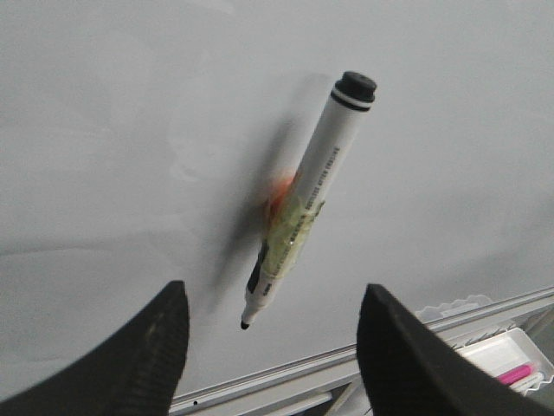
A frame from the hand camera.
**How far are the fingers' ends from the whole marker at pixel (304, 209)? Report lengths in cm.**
approx. 6.0 centimetres

